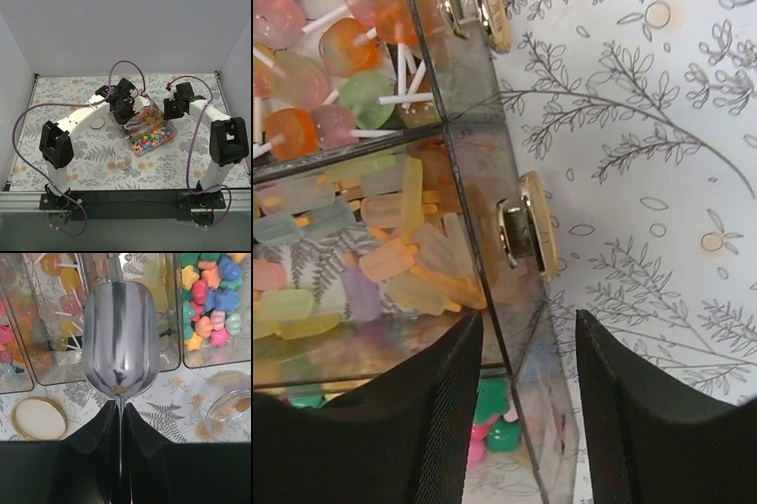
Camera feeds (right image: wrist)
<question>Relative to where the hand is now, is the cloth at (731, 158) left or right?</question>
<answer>Should be right.</answer>
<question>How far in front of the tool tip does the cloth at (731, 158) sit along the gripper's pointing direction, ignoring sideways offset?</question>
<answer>It's 0.060 m.</answer>
